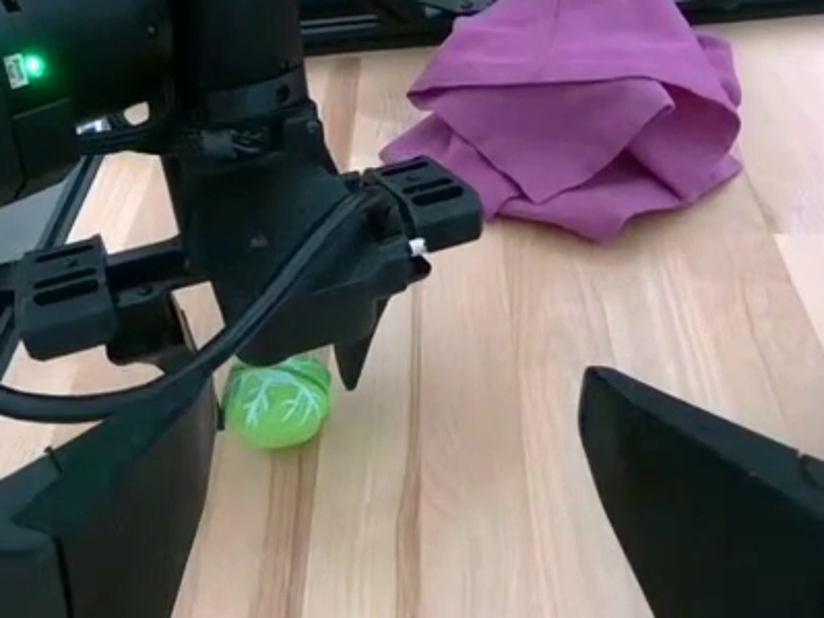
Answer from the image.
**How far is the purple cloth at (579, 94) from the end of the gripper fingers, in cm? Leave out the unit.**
30.5

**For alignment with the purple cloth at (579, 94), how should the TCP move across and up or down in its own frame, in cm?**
right 12.3, up 2.5

